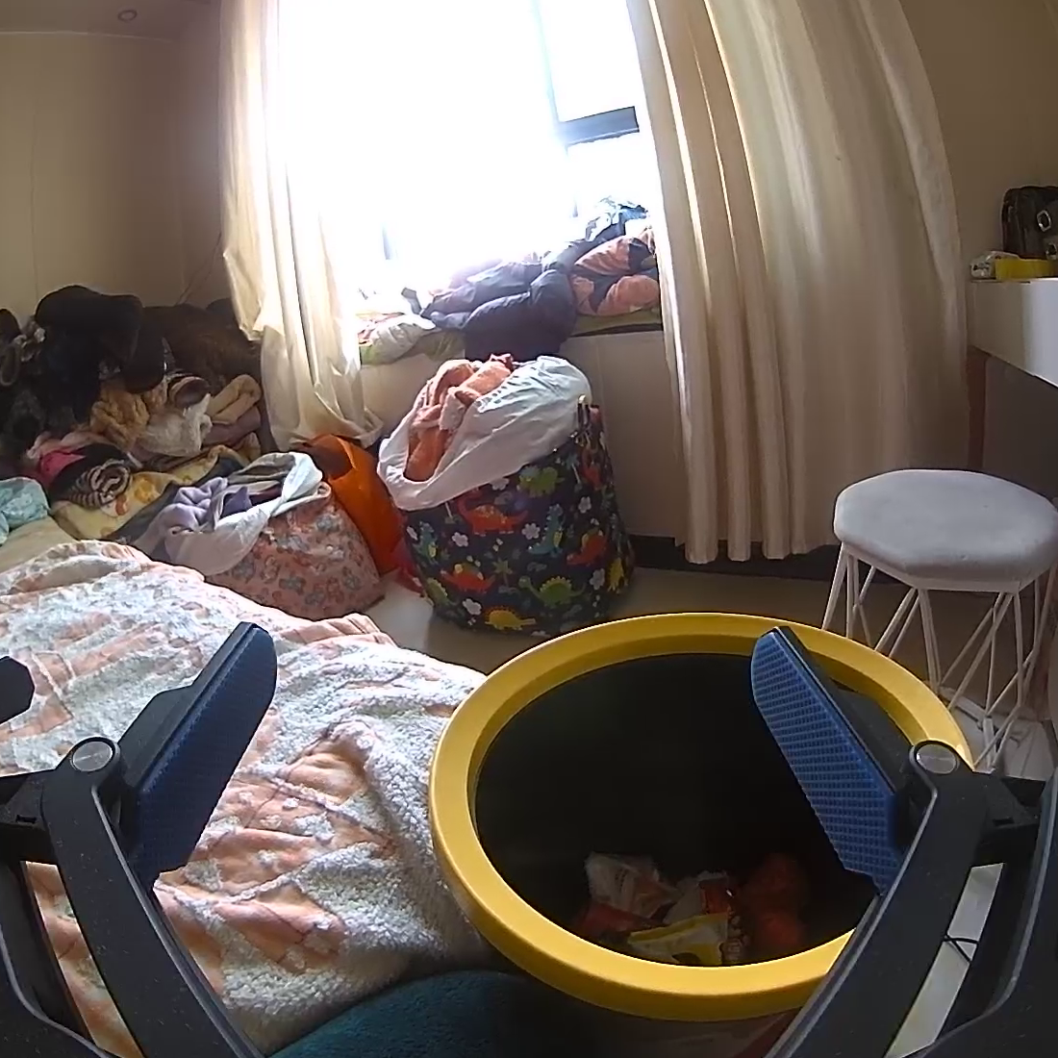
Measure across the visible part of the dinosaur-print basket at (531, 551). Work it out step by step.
Physical size ≈ 51.0 cm
Opposite edges: (415, 564), (617, 504)
Size in the image = √((617 - 415)² + (564 - 504)²) = 211 px
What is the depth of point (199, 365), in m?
1.792
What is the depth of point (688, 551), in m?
1.347
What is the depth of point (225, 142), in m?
1.796
